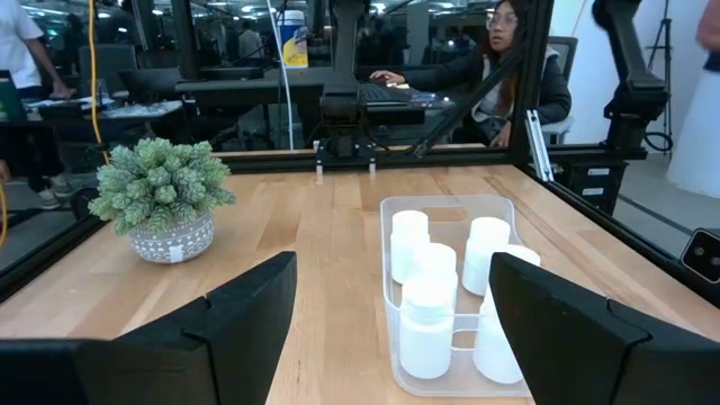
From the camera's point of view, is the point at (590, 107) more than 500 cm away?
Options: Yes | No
No
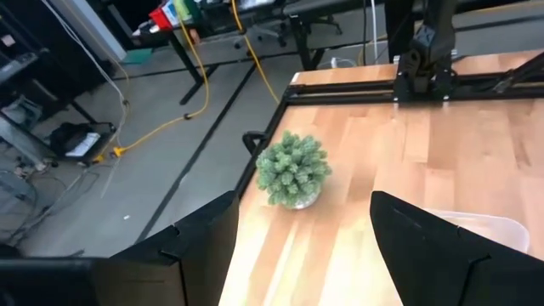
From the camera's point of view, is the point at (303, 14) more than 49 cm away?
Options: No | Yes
Yes
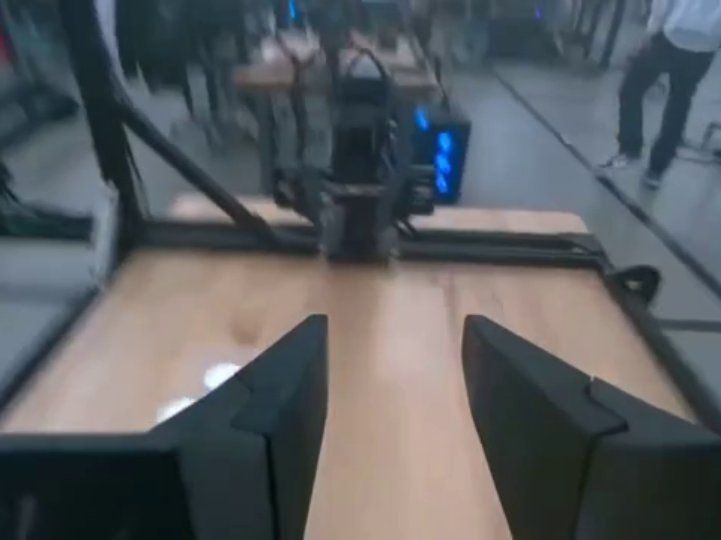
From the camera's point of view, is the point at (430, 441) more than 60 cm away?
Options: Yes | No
No
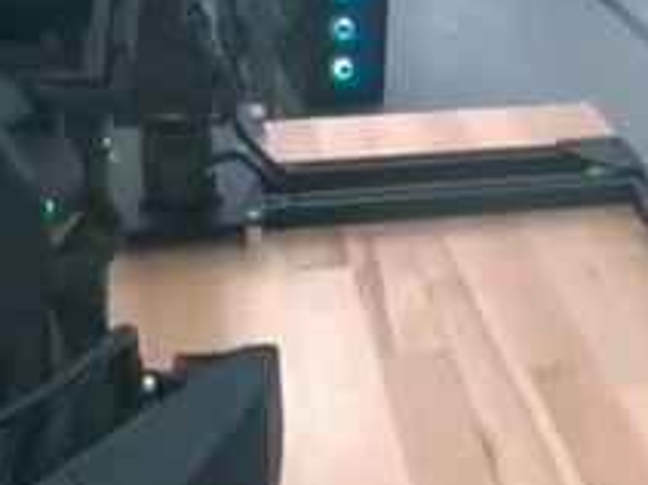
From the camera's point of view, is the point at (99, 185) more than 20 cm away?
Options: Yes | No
Yes
